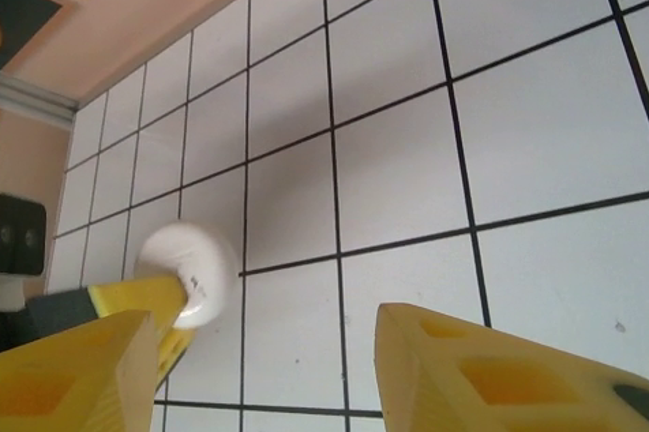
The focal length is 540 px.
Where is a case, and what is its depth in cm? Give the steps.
Location: (184, 269)
Edges: (170, 224), (217, 315)
Size in pixels = √((217 - 170)² + (315 - 224)²) = 102 px
Actual size ≈ 4.7 cm
Depth = focal length × actual size / size in pixels = 540 × 4.7 / 102 = 24.9 cm
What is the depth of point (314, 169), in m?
0.425
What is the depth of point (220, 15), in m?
0.606
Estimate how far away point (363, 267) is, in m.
0.364
